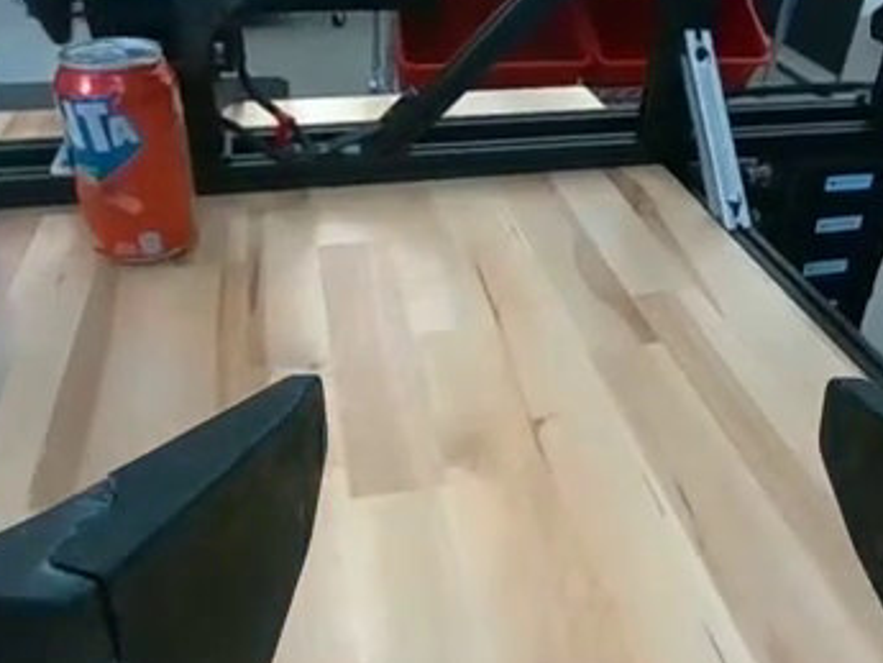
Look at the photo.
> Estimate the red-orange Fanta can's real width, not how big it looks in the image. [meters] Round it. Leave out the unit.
0.06
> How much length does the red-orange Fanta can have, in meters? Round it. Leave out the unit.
0.13
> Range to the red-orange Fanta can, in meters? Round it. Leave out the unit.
0.45
